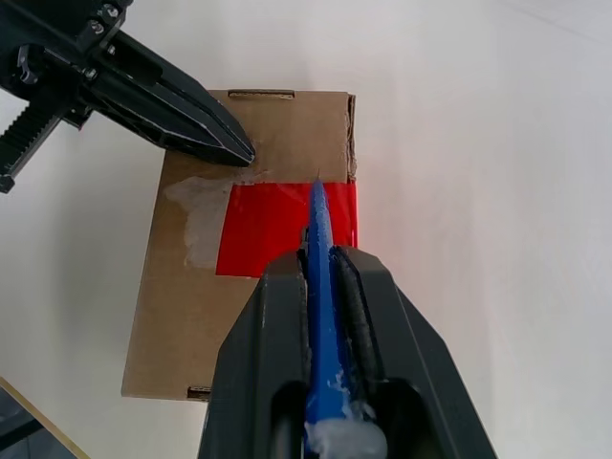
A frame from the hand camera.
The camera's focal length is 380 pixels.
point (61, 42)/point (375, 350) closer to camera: point (375, 350)
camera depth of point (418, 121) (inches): 10
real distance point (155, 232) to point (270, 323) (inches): 5
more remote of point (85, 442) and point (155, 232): point (85, 442)
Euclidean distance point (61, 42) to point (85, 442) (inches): 8
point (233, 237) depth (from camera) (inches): 7
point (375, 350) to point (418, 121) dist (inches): 9
